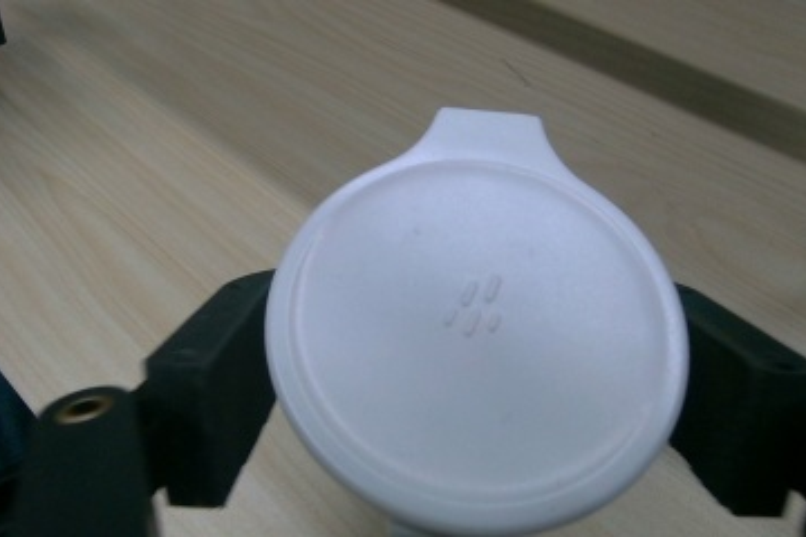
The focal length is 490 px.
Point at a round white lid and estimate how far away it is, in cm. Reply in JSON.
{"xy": [478, 347], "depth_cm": 7.2}
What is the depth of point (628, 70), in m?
0.379
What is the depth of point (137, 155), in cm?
33.1
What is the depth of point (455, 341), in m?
0.073
